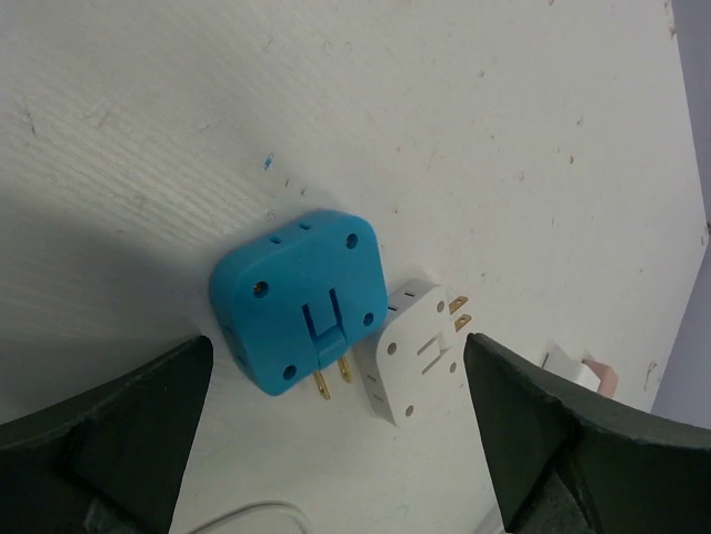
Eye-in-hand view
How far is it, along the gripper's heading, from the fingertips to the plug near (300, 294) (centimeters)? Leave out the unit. 1.3
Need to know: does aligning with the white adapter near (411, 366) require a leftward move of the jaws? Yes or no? No
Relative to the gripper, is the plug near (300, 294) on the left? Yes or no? Yes
